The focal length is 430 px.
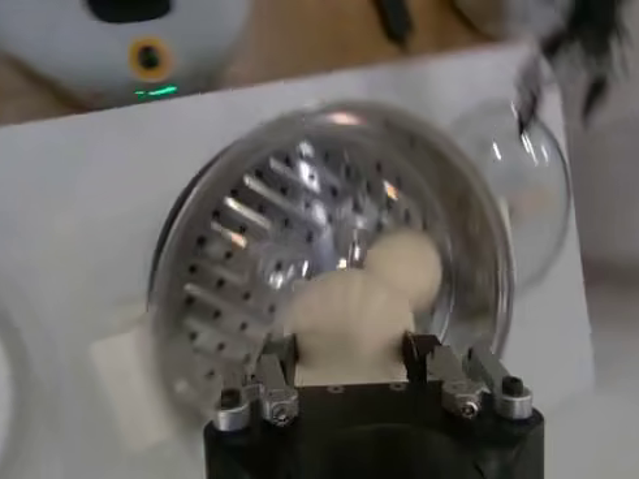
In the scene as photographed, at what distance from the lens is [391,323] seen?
227mm

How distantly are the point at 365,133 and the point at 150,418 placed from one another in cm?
27.8

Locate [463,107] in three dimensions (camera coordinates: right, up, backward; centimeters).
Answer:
(21.0, 19.2, -62.0)

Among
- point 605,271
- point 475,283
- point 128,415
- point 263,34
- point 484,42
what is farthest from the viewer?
point 484,42

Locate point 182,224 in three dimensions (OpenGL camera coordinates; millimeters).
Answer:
(-103, 11, -327)

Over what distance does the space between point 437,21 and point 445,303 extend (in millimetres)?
1384

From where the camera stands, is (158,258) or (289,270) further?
(289,270)

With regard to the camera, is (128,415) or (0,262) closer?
(128,415)

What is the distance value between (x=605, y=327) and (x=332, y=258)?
0.783m

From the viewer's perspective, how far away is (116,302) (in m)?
0.461

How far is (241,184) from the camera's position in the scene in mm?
354

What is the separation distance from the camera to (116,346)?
11.07 inches

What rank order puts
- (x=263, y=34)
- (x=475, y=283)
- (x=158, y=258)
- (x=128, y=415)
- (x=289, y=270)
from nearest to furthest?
(x=128, y=415) < (x=158, y=258) < (x=289, y=270) < (x=475, y=283) < (x=263, y=34)

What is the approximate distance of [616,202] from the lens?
0.877 metres

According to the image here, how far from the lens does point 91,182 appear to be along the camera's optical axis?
443mm

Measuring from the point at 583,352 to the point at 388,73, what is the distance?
574 millimetres

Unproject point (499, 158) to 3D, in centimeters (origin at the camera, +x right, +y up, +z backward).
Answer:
(26.5, 12.0, -62.6)

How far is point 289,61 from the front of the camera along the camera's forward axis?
4.226 feet

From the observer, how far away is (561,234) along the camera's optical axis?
2.207 ft

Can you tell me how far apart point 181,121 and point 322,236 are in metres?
0.218

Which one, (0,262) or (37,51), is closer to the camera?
(0,262)

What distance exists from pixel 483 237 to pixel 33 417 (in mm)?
481

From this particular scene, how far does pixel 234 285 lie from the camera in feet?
1.169
